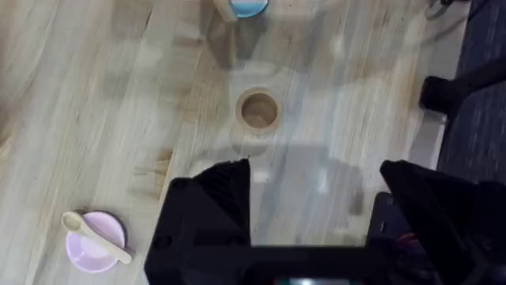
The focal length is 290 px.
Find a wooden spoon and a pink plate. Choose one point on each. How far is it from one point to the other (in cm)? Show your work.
Wooden spoon: pixel (97, 237), depth ≈ 37.5 cm
Pink plate: pixel (104, 253), depth ≈ 38.5 cm
Gap across the image ≈ 2.6 cm
Depth gap = 38.5 − 37.5 = 1.0 cm
Total distance = √(gap across the image² + depth gap²) = √(2.6² + 1.0²) = 2.8 cm
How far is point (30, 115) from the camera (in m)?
0.41
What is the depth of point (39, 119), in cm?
41.1
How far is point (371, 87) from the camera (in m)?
0.41
